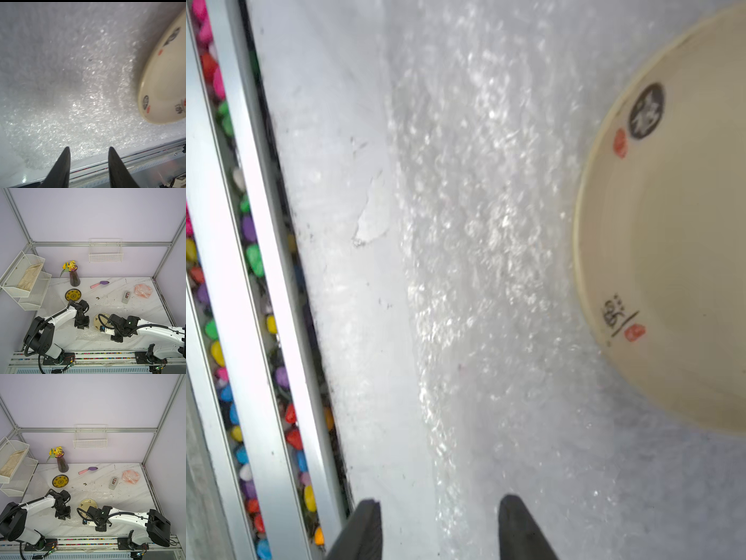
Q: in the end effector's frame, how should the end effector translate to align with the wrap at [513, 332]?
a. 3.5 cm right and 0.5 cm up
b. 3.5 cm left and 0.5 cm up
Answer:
a.
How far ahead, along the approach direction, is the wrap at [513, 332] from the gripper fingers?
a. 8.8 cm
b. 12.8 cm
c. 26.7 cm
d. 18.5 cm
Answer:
a.
